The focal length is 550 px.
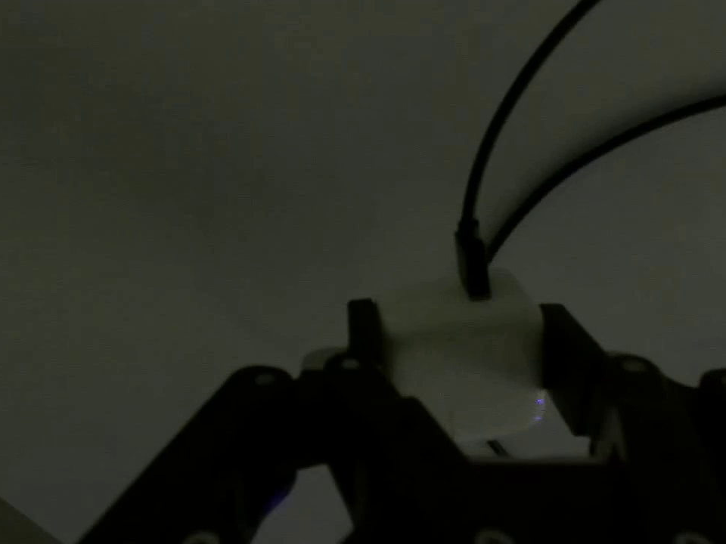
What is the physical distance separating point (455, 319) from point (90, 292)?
155mm

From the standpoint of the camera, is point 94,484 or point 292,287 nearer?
point 292,287

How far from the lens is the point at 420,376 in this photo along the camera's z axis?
0.488 feet

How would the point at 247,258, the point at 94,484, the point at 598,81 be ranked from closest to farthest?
the point at 598,81, the point at 247,258, the point at 94,484

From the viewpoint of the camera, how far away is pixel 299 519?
27.7cm

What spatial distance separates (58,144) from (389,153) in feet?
0.39

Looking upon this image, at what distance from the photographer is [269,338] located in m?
0.23

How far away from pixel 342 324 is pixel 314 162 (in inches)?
2.65

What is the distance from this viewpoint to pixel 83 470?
26.7 cm

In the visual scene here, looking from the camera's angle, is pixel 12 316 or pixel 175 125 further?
pixel 12 316

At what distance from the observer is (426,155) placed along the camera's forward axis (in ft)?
0.64

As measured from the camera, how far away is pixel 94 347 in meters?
0.24

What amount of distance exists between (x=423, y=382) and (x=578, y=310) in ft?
0.33

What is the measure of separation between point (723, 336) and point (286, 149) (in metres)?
0.18

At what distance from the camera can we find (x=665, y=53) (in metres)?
0.18

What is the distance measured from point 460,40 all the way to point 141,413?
20.5 cm

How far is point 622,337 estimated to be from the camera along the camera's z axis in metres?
0.22

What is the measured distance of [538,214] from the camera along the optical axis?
0.666 ft

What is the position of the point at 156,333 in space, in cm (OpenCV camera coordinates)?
(-8.6, 2.6, 23.1)

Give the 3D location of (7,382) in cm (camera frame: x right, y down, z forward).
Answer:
(-15.8, 4.9, 24.6)

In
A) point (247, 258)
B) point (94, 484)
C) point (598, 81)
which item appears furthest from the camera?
point (94, 484)

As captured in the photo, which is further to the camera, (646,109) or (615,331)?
(615,331)

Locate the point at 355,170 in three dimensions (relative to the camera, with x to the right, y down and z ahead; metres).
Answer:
(-0.003, -0.036, 0.198)
